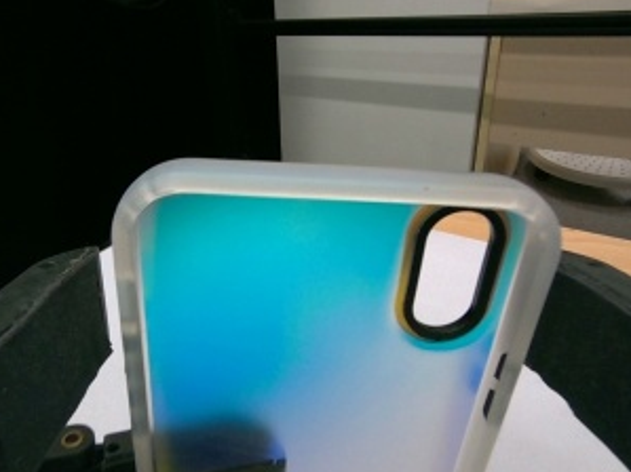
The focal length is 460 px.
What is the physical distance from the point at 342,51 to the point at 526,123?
0.61 metres

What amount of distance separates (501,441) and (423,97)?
1.34m

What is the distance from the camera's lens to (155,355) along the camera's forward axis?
0.07 m

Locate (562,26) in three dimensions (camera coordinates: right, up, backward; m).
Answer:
(0.478, 0.410, -0.937)

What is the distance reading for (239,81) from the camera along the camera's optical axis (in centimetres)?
146.6

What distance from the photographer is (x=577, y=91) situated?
4.176 feet

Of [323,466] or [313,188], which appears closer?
[313,188]

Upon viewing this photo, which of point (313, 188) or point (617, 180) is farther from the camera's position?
point (617, 180)

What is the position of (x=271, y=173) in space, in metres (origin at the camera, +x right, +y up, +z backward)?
(-0.006, 0.008, -0.060)

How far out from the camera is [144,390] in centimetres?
7.3

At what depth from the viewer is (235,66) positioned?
4.706 feet

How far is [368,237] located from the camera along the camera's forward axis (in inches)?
2.61

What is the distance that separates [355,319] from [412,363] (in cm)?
1.3

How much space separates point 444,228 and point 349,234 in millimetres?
445

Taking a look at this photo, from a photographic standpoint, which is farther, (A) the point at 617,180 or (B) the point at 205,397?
(A) the point at 617,180

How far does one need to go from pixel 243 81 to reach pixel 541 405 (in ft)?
4.57

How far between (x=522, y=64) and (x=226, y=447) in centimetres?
144.9

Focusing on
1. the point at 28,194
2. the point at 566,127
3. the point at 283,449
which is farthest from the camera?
the point at 566,127

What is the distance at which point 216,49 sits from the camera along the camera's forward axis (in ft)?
4.52

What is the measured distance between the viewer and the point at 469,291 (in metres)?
0.37

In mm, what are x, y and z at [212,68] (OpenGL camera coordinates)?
(-327, 529, -1417)

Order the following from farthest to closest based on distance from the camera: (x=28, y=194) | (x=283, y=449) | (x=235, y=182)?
(x=28, y=194) > (x=283, y=449) > (x=235, y=182)

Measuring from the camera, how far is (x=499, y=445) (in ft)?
0.84
